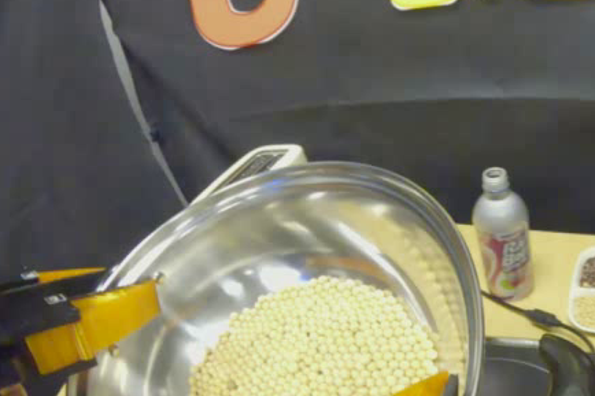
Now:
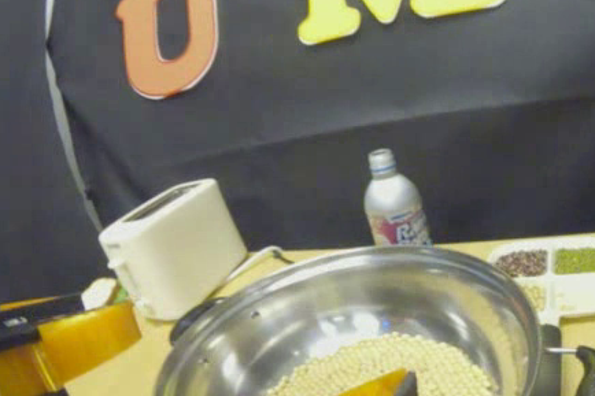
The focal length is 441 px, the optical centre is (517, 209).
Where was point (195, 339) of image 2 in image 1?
moved
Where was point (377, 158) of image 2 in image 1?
[492, 180]
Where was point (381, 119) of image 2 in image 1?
[477, 95]
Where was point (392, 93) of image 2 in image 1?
[492, 72]
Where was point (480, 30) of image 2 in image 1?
[591, 18]
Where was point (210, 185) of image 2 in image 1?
[296, 151]
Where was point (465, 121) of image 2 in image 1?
[565, 108]
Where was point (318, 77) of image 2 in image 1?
[410, 43]
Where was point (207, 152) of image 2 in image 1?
[287, 107]
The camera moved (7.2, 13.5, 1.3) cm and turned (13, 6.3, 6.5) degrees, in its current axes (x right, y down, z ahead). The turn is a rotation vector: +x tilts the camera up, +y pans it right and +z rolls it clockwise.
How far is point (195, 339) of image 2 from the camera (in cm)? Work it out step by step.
Same point in image 1: it moved, so can't triangulate
Depth by eye: about 25.5 cm
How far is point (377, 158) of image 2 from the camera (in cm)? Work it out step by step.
Same point in image 1: (492, 180)
Lens distortion: too large to triangulate
Depth by eye: about 45.7 cm
